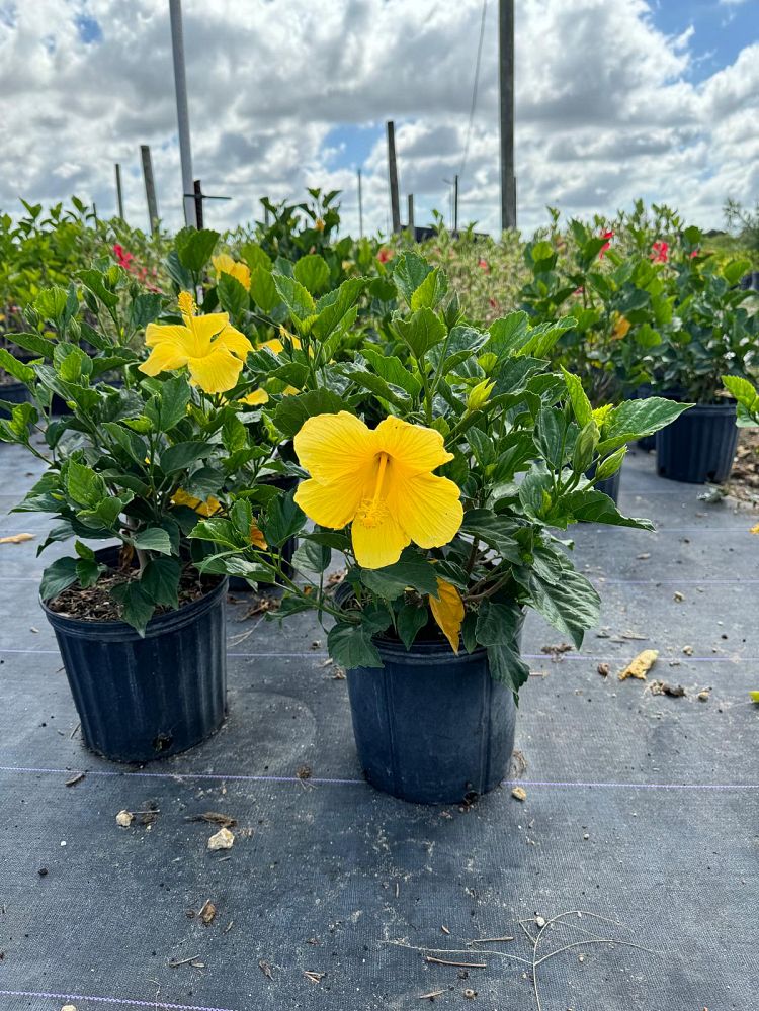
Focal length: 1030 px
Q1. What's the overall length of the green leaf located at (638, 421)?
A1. 0.107m

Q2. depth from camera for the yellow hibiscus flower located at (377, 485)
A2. 0.985m

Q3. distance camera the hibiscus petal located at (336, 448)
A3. 0.968m

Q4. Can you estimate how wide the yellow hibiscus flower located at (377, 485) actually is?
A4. 0.179m

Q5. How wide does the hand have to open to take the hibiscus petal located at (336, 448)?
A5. 0.077m

